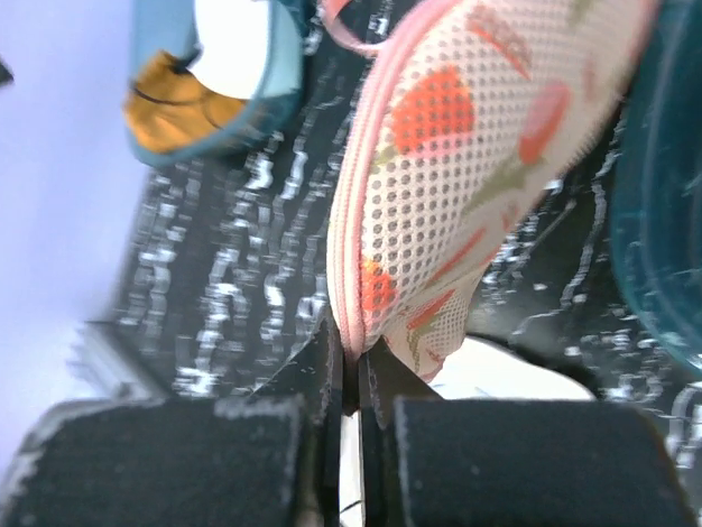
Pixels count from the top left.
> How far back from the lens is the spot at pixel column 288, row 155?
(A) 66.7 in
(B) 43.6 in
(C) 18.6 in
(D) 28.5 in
(C) 18.6 in
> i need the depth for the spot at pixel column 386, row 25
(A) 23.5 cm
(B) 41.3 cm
(B) 41.3 cm
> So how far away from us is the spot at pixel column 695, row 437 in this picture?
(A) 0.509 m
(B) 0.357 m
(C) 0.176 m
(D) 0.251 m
(D) 0.251 m
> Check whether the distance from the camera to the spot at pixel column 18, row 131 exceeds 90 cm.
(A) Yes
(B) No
(B) No
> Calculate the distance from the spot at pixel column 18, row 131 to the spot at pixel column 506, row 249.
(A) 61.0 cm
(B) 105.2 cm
(A) 61.0 cm
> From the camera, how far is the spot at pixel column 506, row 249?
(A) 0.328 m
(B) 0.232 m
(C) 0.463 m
(A) 0.328 m
